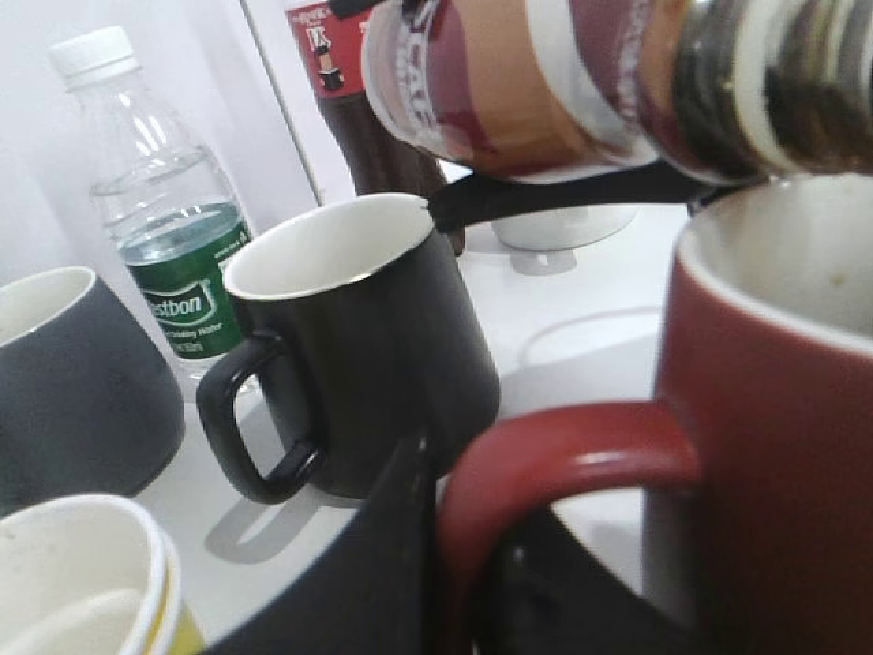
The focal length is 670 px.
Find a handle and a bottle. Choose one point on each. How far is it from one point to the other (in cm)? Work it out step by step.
Handle: pixel (535, 460), depth ≈ 7.8 cm
Bottle: pixel (161, 194), depth ≈ 28.2 cm
Gap across the image ≈ 14.2 cm
Depth gap = 28.2 − 7.8 = 20.4 cm
Total distance = √(gap across the image² + depth gap²) = √(14.2² + 20.4²) = 24.9 cm
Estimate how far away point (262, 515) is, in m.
0.248
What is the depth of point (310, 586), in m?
0.073
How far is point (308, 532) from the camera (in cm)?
23.5
